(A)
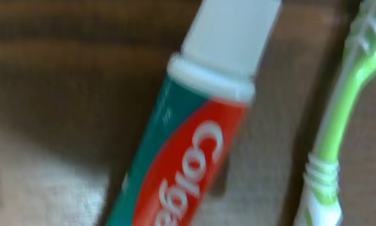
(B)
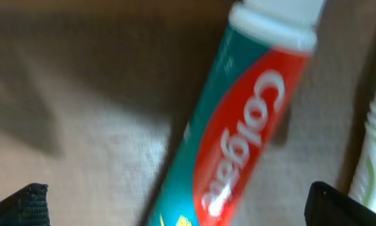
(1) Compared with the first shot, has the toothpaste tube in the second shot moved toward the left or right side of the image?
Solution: right
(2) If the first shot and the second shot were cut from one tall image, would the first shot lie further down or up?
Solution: up
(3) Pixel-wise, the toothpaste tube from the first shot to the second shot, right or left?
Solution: right
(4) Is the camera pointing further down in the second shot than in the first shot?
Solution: yes
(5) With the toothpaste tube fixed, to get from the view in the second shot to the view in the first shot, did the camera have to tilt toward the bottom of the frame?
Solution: no
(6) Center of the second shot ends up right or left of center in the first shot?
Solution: left
